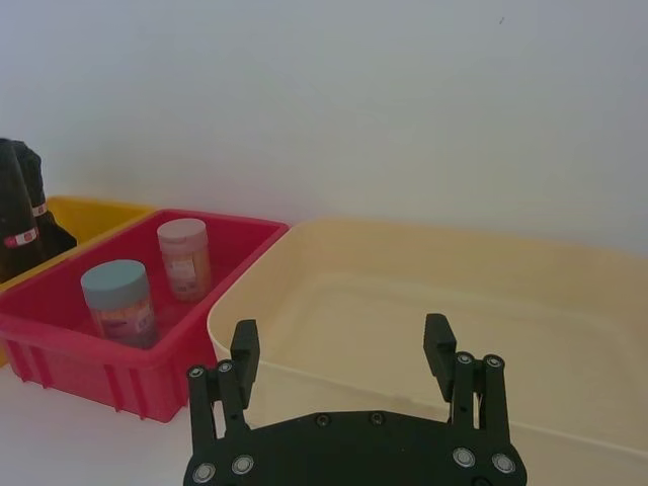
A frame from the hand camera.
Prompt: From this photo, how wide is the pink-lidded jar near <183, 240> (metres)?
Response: 0.045 m

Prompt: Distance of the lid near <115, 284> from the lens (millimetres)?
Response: 314 mm

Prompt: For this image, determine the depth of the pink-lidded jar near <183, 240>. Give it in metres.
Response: 0.399 m

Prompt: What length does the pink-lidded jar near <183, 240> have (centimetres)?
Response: 8.8 cm

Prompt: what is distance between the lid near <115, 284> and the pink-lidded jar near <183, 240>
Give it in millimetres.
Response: 95 mm

